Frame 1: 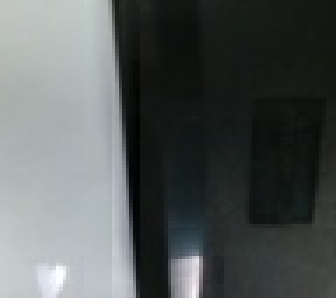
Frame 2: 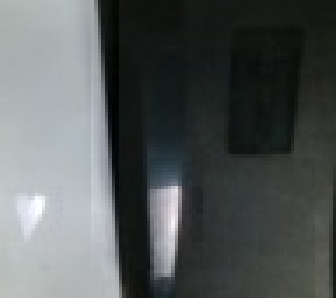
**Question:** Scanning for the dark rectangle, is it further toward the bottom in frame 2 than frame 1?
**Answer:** no

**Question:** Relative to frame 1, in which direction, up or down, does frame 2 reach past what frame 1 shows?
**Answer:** down

